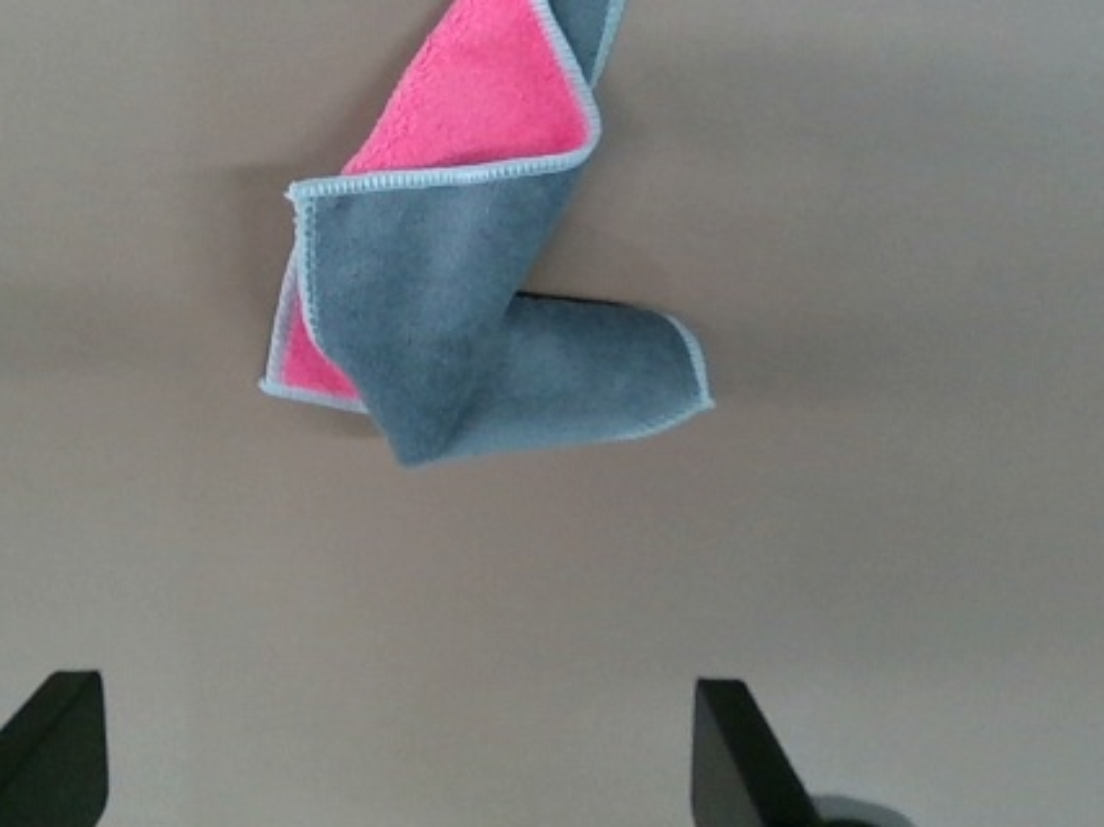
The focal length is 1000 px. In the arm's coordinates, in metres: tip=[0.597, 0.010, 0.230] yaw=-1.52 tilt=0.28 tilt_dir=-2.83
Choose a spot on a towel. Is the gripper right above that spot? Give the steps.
Towel: pixel (407, 324)
Spot straight below the gripper: (392, 312)
Error right in the picture ≈ 0.004 m
Error up in the picture ≈ -0.004 m
Picture right, in the arm's axes = (cos(yaw), sin(yaw)) = (cos(-1.52), sin(-1.52)) = (0.051, -0.999)
Picture up, in the arm's axes = (-sin(yaw), cos(yaw)) = (0.999, 0.051)
Move = error right * picture right + error up * picture up = 0.004 * (0.051, -0.999) + (-0.004) * (0.999, 0.051) = (-0.004, -0.004) m
New position = tip + move = (0.597, 0.010) + (-0.004, -0.004) = (0.593, 0.006) m
Distance to move = sqrt((-0.004)^2 + (-0.004)^2) = 0.006 m
Lined up (within 0.02 m)? 0.006 < 0.02, so yes
